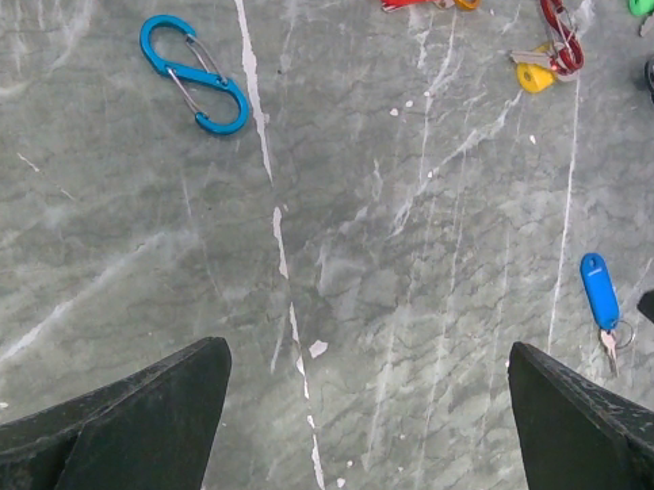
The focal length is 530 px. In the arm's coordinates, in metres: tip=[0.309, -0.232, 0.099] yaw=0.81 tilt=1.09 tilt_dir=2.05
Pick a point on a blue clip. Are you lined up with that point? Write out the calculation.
Blue clip: pixel (171, 69)
Going straight down, the gripper lands at: (284, 356)
Gap right in the image ≈ -0.052 m
Gap up in the image ≈ 0.110 m
Image right, in the arm's axes = (cos(yaw), sin(yaw)) = (cos(0.81), sin(0.81)) = (0.689, 0.724)
Image up, in the arm's axes = (-sin(yaw), cos(yaw)) = (-0.724, 0.689)
Move = gap right × image right + gap up × image up = -0.052 × (0.689, 0.724) + 0.110 × (-0.724, 0.689) = (-0.115, 0.038) m
New position = tip + move = (0.309, -0.232) + (-0.115, 0.038) = (0.194, -0.194) m
Length of the move = √((-0.115)² + 0.038²) = 0.121 m
Lined up (within 0.02 m)? 0.121 ≥ 0.02, so no
